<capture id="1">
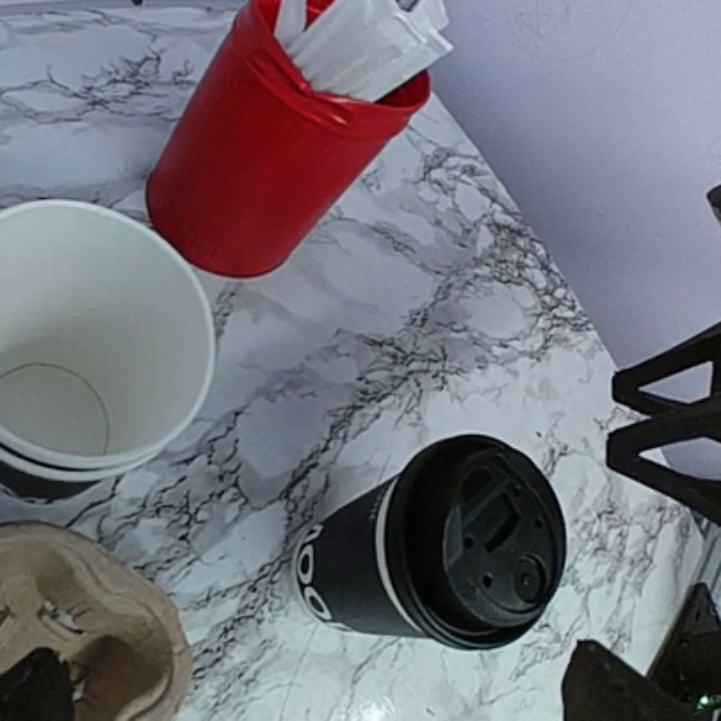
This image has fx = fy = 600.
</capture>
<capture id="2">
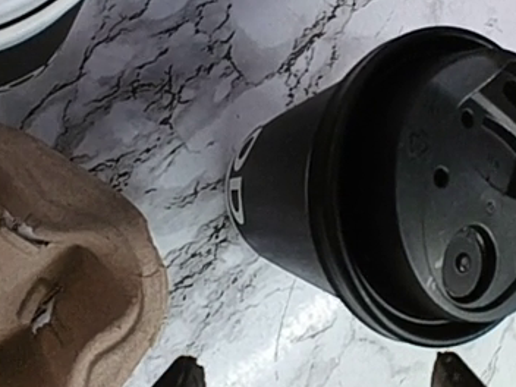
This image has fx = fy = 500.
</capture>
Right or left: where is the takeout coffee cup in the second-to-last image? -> left
